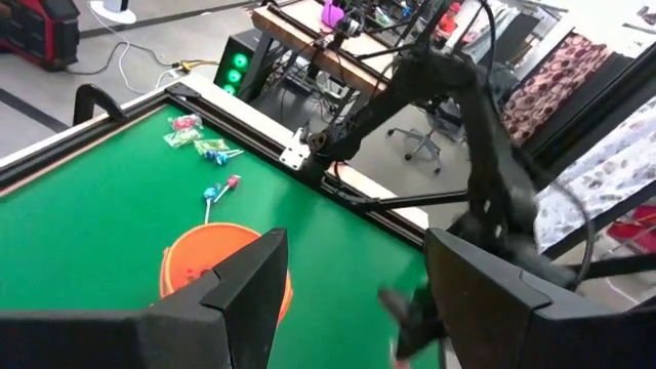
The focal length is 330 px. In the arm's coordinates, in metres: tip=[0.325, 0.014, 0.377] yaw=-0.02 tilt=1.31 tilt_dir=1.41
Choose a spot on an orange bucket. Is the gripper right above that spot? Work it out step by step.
Orange bucket: pixel (197, 252)
Going straight down, the gripper lands: below the image
Offset right in the image ~ -0.050 m
Offset up in the image ~ 0.218 m
Image right, in the arm's axes = (cos(yaw), sin(yaw)) = (cos(-0.02), sin(-0.02)) = (1.000, -0.020)
Image up, in the arm's axes = (-sin(yaw), cos(yaw)) = (0.020, 1.000)
Move = offset right * image right + offset up * image up = -0.050 * (1.000, -0.020) + 0.218 * (0.020, 1.000) = (-0.046, 0.219) m
Target = tip + move = (0.325, 0.014) + (-0.046, 0.219) = (0.279, 0.233) m
Length of the move = sqrt((-0.046)**2 + 0.219**2) = 0.224 m
Lined up (within 0.02 m)? 0.224 >= 0.02, so no
